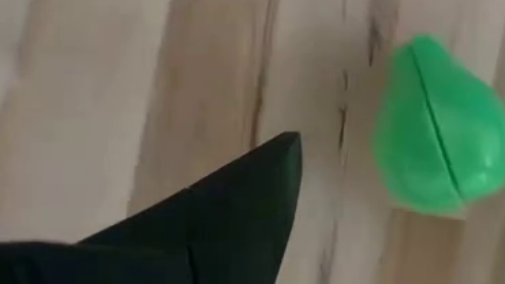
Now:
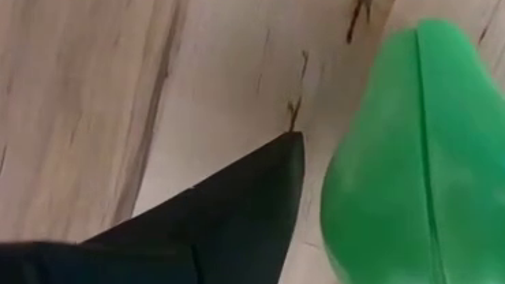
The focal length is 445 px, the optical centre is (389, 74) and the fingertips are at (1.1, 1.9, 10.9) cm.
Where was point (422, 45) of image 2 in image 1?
[415, 51]
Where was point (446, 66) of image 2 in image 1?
[432, 58]
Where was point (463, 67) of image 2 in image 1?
[442, 57]
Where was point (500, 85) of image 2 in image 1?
[470, 72]
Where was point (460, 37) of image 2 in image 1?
[438, 45]
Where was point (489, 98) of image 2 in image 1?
[464, 75]
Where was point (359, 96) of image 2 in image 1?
[383, 96]
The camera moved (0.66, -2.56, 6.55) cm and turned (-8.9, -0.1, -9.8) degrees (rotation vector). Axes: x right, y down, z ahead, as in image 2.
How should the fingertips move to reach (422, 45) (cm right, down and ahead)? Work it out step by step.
In image 1: (415, 51)
Lens distortion: small
With the camera's turn undone = (415, 51) rotated by (8.9, 0.1, 9.8) degrees = (426, -14)
Disparity in y = -14 − 45 = -59 px
Pixels from centre = -14 − 74 = -88 px
Depth = (focal length × move down − pixels from centre × move ahead) / disparity = (445 × (-2.56) − (-88) × 6.55) / (-59) = (-1139.2 − (-576.4)) / (-59) = -562.8 / (-59) = 9.5 cm
Right of the camera = (x − centre x) × depth / focal length = (422 − 389) × 9.5 / 445 = 0.7 cm
Down from the camera = (y − centre y) × depth / focal length = (45 − 74) × 9.5 / 445 = -0.6 cm
From the fingertips = (right, down, depth) − fingertips = (0.7, -0.6, 9.5) − (1.1, 1.9, 10.9) = (-0.4, -2.5, -1.4) cm
Between the fingers? no
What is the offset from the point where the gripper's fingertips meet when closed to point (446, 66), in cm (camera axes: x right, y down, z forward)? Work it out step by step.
In image 1: (432, 58)
Lens distortion: small
With the camera's turn undone = (432, 58) rotated by (8.9, 0.1, 9.8) degrees = (442, -4)
Disparity in y = -4 − 66 = -70 px
Pixels from centre = -4 − 74 = -78 px
Depth = (focal length × move down − pixels from centre × move ahead) / disparity = (445 × (-2.56) − (-78) × 6.55) / (-70) = (-1139.2 − (-510.9)) / (-70) = -628.3 / (-70) = 9.0 cm
Right of the camera = (x − centre x) × depth / focal length = (446 − 389) × 9.0 / 445 = 1.2 cm
Down from the camera = (y − centre y) × depth / focal length = (66 − 74) × 9.0 / 445 = -0.2 cm
From the fingertips = (right, down, depth) − fingertips = (1.2, -0.2, 9.0) − (1.1, 1.9, 10.9) = (0.1, -2.1, -1.9) cm
Between the fingers? no
